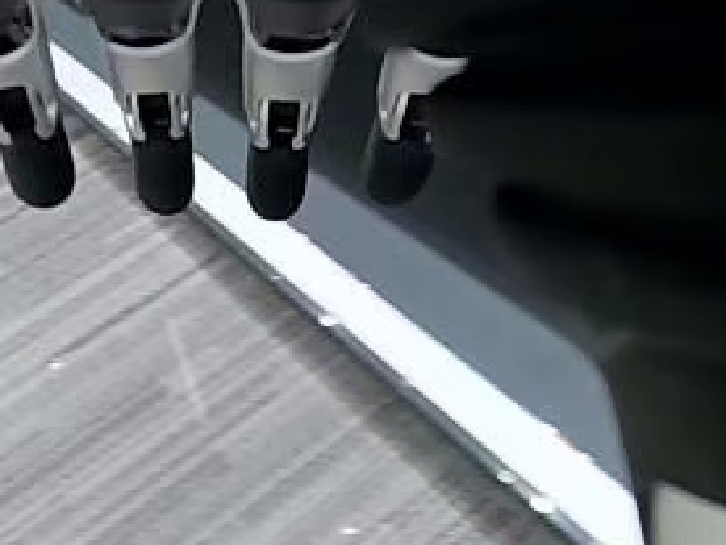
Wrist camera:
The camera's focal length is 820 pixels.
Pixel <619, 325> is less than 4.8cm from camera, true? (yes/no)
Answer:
No
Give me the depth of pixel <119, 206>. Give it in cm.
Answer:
It's 104.2cm away.
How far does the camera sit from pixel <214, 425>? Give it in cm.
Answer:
Estimated at 76.9cm.
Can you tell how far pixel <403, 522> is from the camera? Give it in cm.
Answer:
I'd say 67.4cm.
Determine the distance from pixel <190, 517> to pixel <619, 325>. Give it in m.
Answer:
I get 0.692m.
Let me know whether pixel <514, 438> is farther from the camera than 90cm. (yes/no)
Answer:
No
